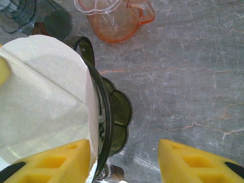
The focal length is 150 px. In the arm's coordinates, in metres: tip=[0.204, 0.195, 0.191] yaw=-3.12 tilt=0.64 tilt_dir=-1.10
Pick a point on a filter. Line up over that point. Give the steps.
Filter: at (42, 102)
Where the gripper would land: (154, 121)
Offset right in the image ≈ -0.070 m
Offset up in the image ≈ 0.028 m
Image right, in the arm's axes = (cos(yaw), sin(yaw)) = (cos(-3.12), sin(-3.12)) = (-1.000, -0.022)
Image up, in the arm's axes = (-sin(yaw), cos(yaw)) = (0.022, -1.000)
Move = offset right · image right + offset up · image up = -0.070 · (-1.000, -0.022) + 0.028 · (0.022, -1.000) = (0.071, -0.026) m
Goal = tip + move = (0.204, 0.195) + (0.071, -0.026) = (0.275, 0.169) m
Length of the move = √(0.071² + (-0.026)²) = 0.076 m
Lined up before moving (within 0.02 m)? 0.076 ≥ 0.02, so no
